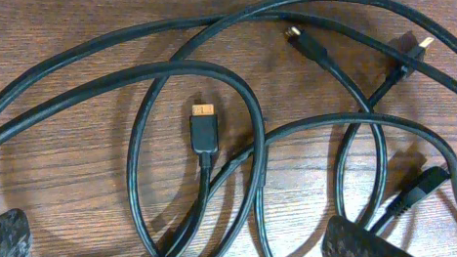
Give me the width of the small connector near (203, 120), please. In mm, please. Digits only.
Answer: 15
